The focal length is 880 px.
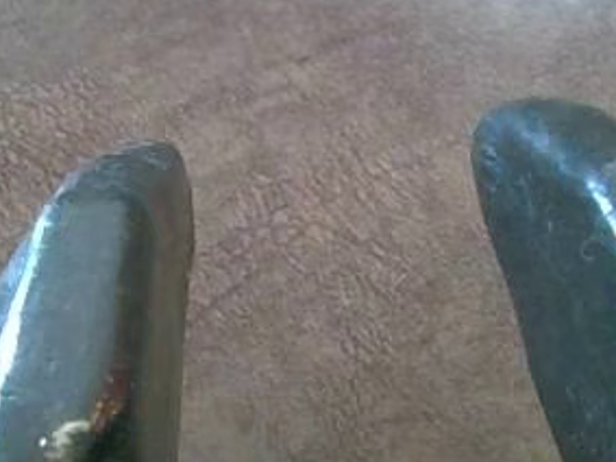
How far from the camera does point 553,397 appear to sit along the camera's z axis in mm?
85

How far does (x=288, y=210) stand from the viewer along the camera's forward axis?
244 millimetres

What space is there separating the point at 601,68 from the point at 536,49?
0.067 ft

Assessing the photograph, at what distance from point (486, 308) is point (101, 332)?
0.607 feet

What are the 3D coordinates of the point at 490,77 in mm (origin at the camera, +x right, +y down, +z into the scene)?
(55, -47, 270)

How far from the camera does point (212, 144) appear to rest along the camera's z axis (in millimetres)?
255

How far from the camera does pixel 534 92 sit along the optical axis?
28.2 cm

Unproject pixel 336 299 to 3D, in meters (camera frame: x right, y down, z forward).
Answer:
(0.007, 0.018, 0.235)

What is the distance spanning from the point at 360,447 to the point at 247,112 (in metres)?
0.10

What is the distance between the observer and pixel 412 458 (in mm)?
231

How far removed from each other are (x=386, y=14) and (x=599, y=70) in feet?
0.23

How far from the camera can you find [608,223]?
0.07 metres

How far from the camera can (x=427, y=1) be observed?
0.29m

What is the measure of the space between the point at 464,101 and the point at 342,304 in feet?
0.25

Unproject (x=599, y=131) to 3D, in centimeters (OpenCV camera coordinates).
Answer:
(2.7, -0.9, 8.2)

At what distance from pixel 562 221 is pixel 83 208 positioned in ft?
0.13

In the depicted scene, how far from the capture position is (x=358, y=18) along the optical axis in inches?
11.36

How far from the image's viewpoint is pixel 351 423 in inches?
9.09
